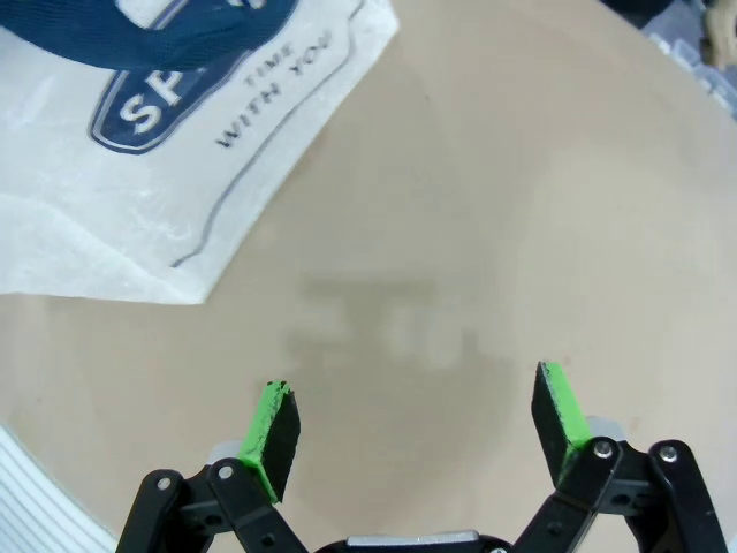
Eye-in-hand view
How far does the camera sit from pixel (x=501, y=451)?

Depth: 9.7 inches.

Distance of pixel (x=240, y=355) relative to pixel (x=644, y=407)?

Approximately 11.2 inches.

Quick one: depth of pixel (x=240, y=355)?

It's about 9.6 inches away.

Taking 6 inches as the threshold, is pixel (x=401, y=386) beyond it from the camera? True or false?

true

